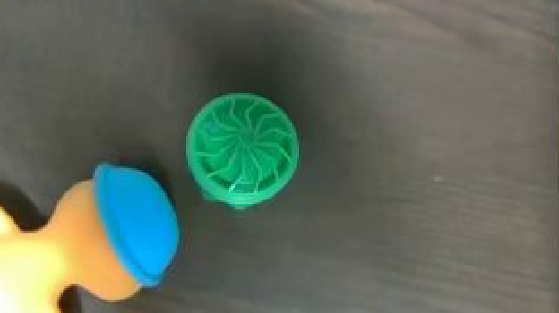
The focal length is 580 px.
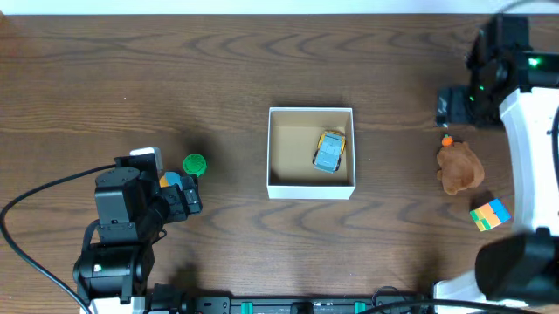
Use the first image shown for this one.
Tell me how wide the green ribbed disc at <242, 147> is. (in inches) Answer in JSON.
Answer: {"estimate_in": 2.0}
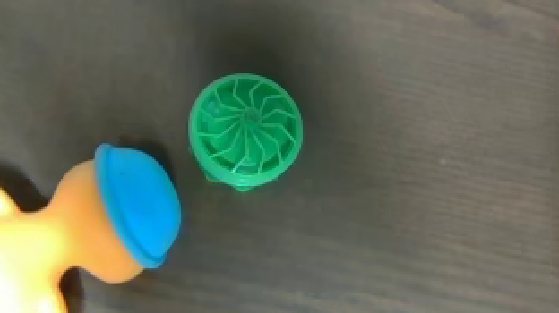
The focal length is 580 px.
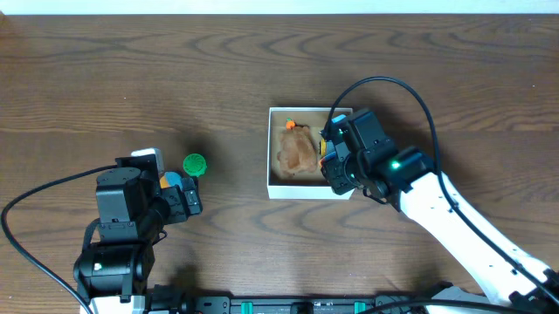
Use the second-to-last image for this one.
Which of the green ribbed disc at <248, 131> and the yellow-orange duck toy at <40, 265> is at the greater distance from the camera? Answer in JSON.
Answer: {"estimate": "green ribbed disc"}
